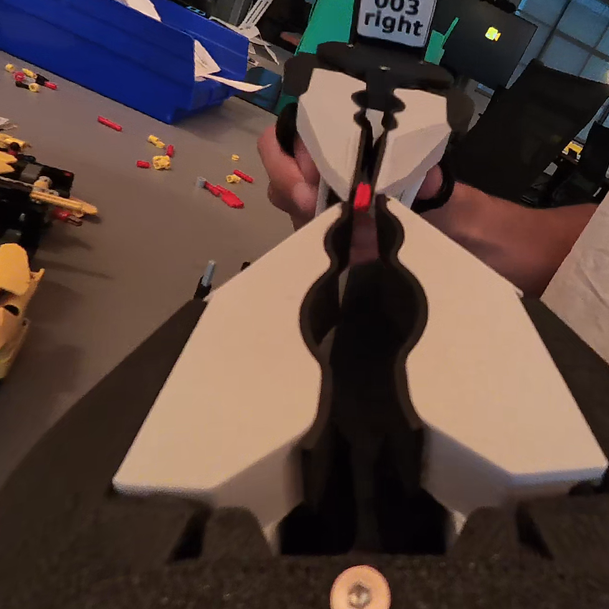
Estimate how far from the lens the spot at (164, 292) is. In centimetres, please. Roughly 32.0 centimetres.
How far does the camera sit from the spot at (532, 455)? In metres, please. 0.066 metres, roughly.
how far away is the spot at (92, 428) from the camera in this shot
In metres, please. Roughly 0.078 metres.
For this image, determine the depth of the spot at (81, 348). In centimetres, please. That's 26.1 centimetres.
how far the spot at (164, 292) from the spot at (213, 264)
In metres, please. My estimate is 0.047 metres.
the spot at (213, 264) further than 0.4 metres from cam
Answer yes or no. no
